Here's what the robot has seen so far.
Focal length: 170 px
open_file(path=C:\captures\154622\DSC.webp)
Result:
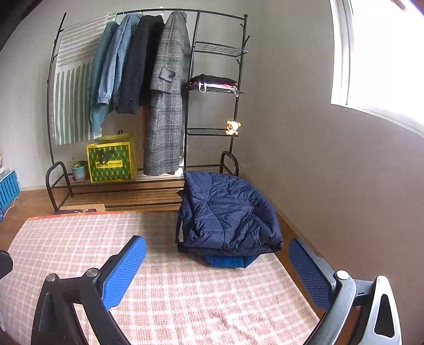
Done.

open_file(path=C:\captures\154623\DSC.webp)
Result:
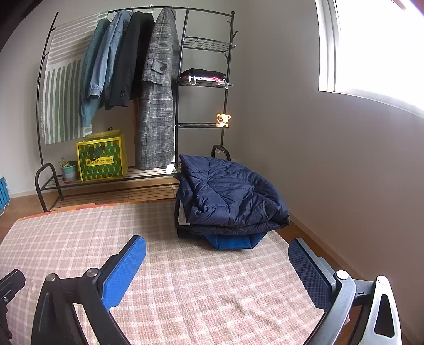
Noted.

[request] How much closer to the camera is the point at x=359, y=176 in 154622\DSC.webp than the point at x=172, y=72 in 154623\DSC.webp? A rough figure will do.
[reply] 0.30 meters
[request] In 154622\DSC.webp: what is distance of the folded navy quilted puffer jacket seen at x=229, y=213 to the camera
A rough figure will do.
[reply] 0.45 meters
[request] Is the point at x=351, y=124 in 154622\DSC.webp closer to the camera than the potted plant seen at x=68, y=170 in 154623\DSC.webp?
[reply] yep
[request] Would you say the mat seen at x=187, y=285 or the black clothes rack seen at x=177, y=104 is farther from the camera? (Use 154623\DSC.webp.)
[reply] the black clothes rack
